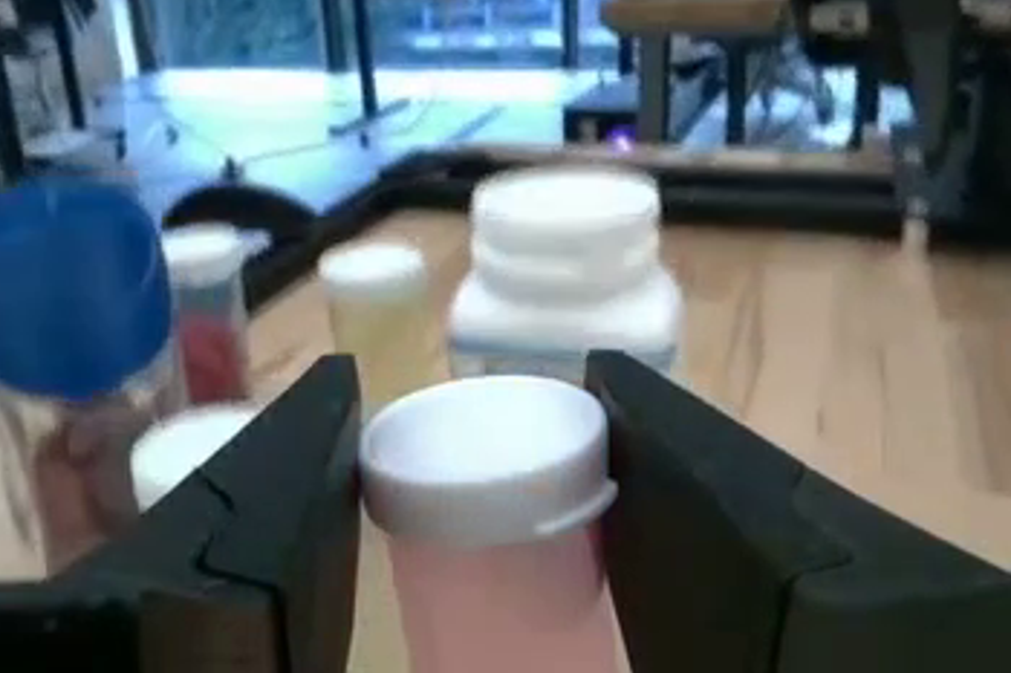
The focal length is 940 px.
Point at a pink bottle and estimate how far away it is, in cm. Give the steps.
Position in the image: (492, 561)
Opposite edges: (390, 568), (598, 559)
Size in pixels = √((598 − 390)² + (568 − 559)²) = 208 px
Real size ≈ 2.2 cm
Distance = focal length × real size / size in pixels = 940 × 2.2 / 208 = 9.9 cm
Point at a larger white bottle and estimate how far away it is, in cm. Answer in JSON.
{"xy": [567, 278], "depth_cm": 18.8}
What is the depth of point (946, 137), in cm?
32.3
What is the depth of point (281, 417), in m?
0.09
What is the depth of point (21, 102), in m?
3.86
